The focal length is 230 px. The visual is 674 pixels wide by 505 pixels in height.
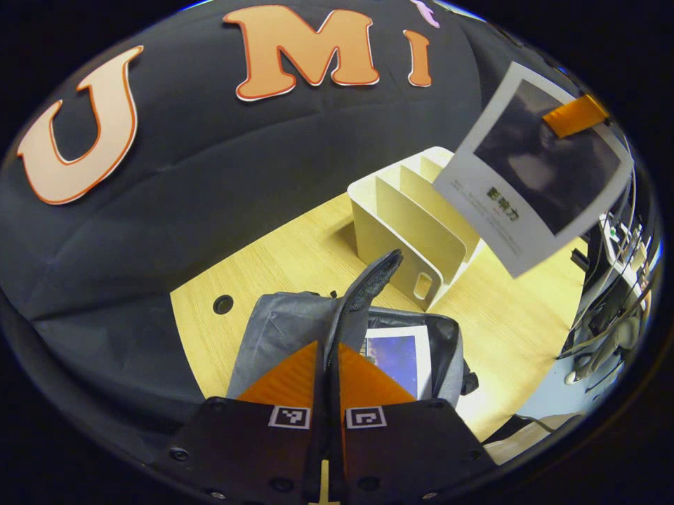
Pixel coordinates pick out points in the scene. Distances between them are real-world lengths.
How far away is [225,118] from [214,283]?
1.446ft

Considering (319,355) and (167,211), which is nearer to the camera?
(319,355)

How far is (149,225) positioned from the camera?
1.072 ft

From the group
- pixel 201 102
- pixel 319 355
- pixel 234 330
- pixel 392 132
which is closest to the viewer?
pixel 319 355

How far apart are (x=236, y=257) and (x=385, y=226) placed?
0.408 metres

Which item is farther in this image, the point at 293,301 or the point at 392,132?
the point at 392,132

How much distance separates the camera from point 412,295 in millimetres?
428

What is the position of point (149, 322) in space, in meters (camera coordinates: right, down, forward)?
(-0.541, 0.233, 0.453)

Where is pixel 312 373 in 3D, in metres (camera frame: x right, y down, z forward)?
(-0.011, 0.069, 0.097)

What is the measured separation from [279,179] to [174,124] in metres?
0.286

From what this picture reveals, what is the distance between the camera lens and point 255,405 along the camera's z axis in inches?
2.40

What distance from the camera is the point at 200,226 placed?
42.8 centimetres

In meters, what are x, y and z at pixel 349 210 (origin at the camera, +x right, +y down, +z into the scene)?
(0.039, -0.139, 0.645)

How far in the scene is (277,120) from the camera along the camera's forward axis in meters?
0.368

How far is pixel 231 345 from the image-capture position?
0.398 m

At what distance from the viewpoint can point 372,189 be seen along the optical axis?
0.454 metres

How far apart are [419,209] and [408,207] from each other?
28 millimetres

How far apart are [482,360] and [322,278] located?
1.321ft

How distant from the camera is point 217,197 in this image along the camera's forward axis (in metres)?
0.410

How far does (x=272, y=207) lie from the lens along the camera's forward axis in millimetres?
545

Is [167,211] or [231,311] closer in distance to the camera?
[167,211]

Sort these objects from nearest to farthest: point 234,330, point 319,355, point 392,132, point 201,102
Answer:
point 319,355, point 201,102, point 234,330, point 392,132

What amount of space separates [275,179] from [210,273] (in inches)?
12.81
